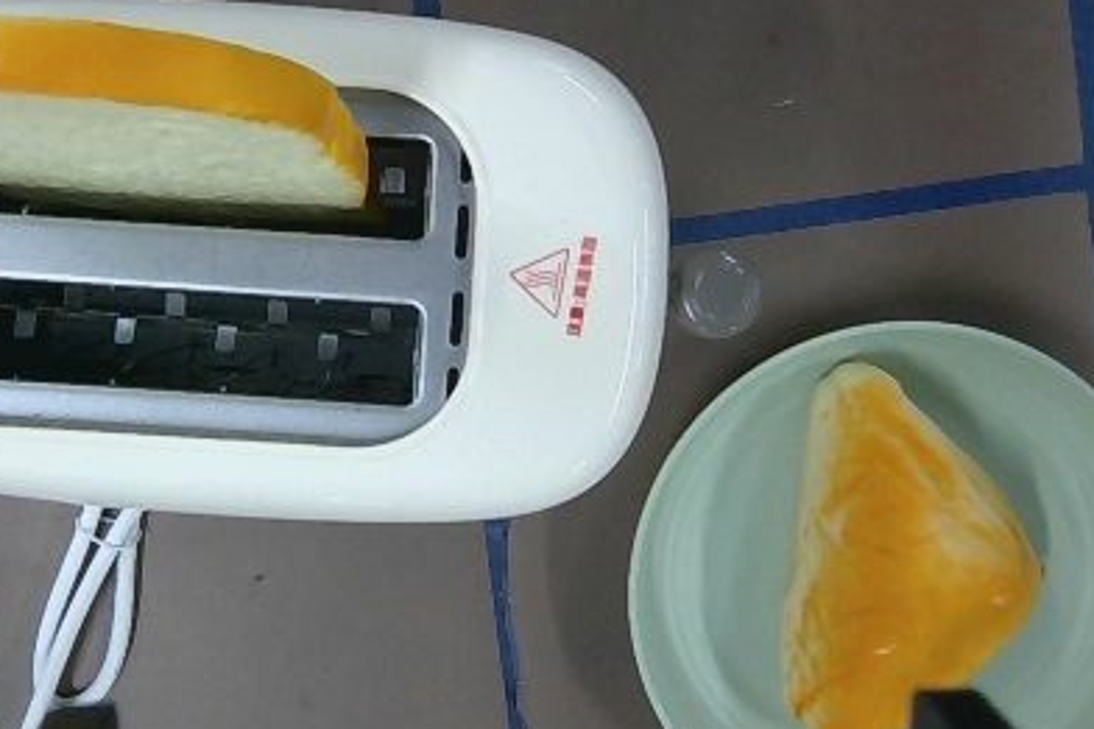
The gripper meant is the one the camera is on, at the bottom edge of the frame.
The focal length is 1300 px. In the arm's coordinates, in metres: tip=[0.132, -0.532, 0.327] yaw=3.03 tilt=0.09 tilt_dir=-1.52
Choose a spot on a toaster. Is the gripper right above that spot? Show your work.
Toaster: at (433, 353)
Going straight down, the gripper lands at: (471, 475)
Gap right in the image ≈ -0.008 m
Gap up in the image ≈ 0.029 m
Image right, in the arm's axes = (cos(yaw), sin(yaw)) = (cos(3.03), sin(3.03)) = (-0.994, 0.111)
Image up, in the arm's axes = (-sin(yaw), cos(yaw)) = (-0.111, -0.994)
Move = gap right × image right + gap up × image up = -0.008 × (-0.994, 0.111) + 0.029 × (-0.111, -0.994) = (0.005, -0.030) m
New position = tip + move = (0.132, -0.532) + (0.005, -0.030) = (0.137, -0.562) m
Length of the move = √(0.005² + (-0.030)²) = 0.030 m
Lined up (within 0.02 m)? 0.030 ≥ 0.02, so no
